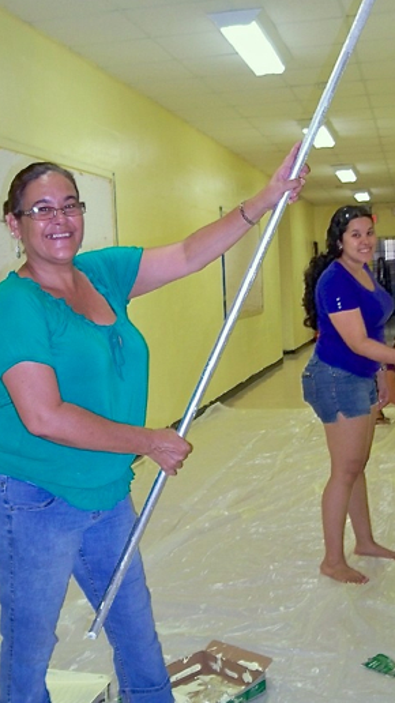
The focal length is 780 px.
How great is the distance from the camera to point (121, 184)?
16.6 ft

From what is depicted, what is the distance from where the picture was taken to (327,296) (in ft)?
8.63

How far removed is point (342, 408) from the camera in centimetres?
265

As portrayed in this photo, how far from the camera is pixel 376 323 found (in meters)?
2.71

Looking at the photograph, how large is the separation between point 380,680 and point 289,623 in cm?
43

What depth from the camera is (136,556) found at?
165 centimetres

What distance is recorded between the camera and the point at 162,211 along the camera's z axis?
19.2 ft

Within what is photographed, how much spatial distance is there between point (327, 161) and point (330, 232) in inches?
267

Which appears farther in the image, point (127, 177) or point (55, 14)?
point (127, 177)

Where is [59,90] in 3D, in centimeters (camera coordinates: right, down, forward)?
(-74, -140, 425)

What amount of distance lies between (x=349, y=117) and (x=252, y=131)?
88 cm

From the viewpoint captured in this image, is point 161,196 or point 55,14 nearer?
point 55,14

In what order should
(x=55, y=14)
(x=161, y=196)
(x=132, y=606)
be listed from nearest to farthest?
(x=132, y=606), (x=55, y=14), (x=161, y=196)

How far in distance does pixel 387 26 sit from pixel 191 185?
256cm

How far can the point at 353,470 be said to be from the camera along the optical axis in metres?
2.70

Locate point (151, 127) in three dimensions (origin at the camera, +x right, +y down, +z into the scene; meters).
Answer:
(-0.33, -1.62, 5.72)

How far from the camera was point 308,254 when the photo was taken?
43.9 ft

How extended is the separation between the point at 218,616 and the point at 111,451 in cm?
134

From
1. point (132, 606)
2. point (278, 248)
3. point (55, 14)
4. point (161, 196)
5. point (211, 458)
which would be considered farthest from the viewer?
point (278, 248)

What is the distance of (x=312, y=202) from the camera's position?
1361 centimetres

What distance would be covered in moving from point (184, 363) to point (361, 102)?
8.23ft

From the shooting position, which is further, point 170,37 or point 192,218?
point 192,218
